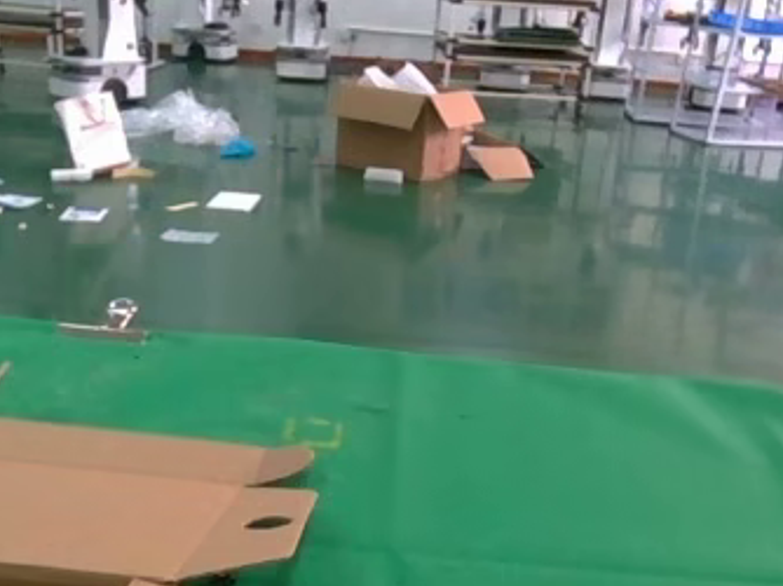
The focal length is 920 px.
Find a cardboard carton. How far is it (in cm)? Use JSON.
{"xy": [402, 132], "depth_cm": 403.3}
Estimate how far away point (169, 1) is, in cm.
582.6
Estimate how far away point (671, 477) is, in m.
0.591
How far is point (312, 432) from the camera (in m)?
0.627
